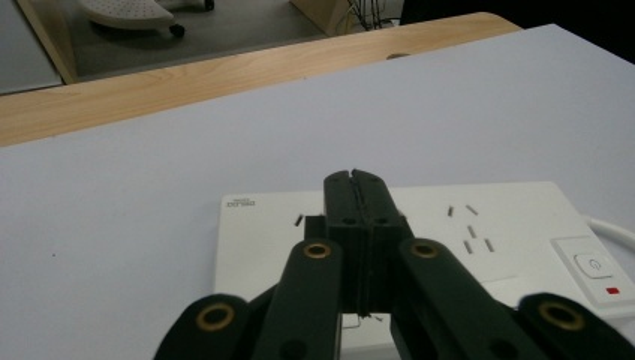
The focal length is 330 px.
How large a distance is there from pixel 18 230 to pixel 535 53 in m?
0.51

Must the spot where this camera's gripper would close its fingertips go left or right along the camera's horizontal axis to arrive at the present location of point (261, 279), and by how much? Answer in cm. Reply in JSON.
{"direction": "left", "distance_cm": 3.6}

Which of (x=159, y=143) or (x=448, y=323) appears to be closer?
(x=448, y=323)

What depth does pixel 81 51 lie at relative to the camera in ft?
4.64

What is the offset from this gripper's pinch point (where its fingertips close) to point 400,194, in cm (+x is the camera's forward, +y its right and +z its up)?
(7.9, 3.9, -0.1)

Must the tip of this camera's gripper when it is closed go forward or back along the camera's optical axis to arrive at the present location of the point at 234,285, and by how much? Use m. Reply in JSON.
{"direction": "forward", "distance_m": 0.035}

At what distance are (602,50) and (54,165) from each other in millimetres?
596

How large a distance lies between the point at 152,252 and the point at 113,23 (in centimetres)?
167.1

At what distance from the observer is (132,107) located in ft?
0.95

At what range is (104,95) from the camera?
29.6 cm

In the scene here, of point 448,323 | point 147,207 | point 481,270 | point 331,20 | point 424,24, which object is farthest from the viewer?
point 331,20

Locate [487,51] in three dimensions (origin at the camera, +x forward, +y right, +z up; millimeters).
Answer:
(380, 199, 151)

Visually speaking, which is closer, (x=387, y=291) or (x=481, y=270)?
(x=387, y=291)

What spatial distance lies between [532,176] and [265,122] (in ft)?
0.70

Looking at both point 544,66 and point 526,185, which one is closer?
point 526,185

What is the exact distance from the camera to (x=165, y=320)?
0.521 ft

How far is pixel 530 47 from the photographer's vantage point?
399 millimetres

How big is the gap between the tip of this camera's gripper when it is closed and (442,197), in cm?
10.4

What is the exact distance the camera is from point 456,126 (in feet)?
0.92

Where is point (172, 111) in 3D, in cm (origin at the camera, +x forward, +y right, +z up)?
(26.0, -11.6, 5.5)

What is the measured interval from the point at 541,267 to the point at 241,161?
0.630 ft

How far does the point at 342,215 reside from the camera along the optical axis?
0.274ft

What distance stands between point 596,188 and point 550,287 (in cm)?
13.8

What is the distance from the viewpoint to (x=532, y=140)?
0.28 m

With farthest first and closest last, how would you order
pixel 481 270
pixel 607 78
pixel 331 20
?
pixel 331 20, pixel 607 78, pixel 481 270

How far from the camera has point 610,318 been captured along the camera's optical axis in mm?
159

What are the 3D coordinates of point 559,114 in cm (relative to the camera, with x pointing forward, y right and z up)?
(30.8, 23.1, 6.3)
